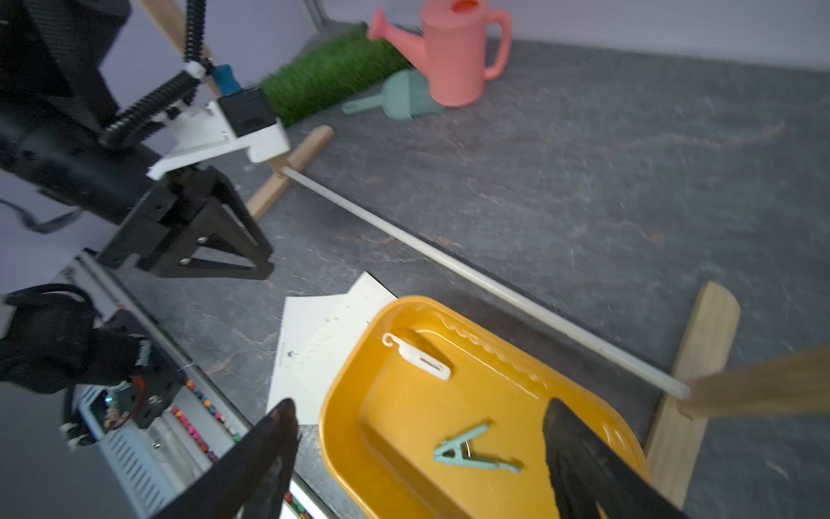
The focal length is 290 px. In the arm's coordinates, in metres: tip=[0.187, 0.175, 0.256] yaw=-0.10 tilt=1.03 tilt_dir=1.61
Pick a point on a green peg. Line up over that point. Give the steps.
Green peg: at (457, 459)
Where the gripper would land: (470, 436)
Offset right in the picture ≈ -0.014 m
Offset up in the picture ≈ -0.018 m
Picture right, in the arm's axes = (cos(yaw), sin(yaw)) = (cos(-0.10), sin(-0.10)) = (0.995, -0.100)
Picture up, in the arm's axes = (-sin(yaw), cos(yaw)) = (0.100, 0.995)
Move = offset right × picture right + offset up × picture up = -0.014 × (0.995, -0.100) + (-0.018) × (0.100, 0.995) = (-0.016, -0.017) m
Goal = tip + move = (0.187, 0.175) + (-0.016, -0.017) = (0.171, 0.158) m
Distance to move = √((-0.016)² + (-0.017)²) = 0.023 m
Lined up before moving (within 0.02 m)? 0.023 ≥ 0.02, so no
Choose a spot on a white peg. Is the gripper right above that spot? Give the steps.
White peg: at (417, 357)
Where the gripper would land: (470, 436)
Offset right in the picture ≈ -0.048 m
Offset up in the picture ≈ 0.066 m
Picture right, in the arm's axes = (cos(yaw), sin(yaw)) = (cos(-0.10), sin(-0.10)) = (0.995, -0.100)
Picture up, in the arm's axes = (-sin(yaw), cos(yaw)) = (0.100, 0.995)
Move = offset right × picture right + offset up × picture up = -0.048 × (0.995, -0.100) + 0.066 × (0.100, 0.995) = (-0.041, 0.070) m
Goal = tip + move = (0.187, 0.175) + (-0.041, 0.070) = (0.146, 0.245) m
Distance to move = √((-0.041)² + 0.070²) = 0.081 m
Lined up (within 0.02 m)? 0.081 ≥ 0.02, so no
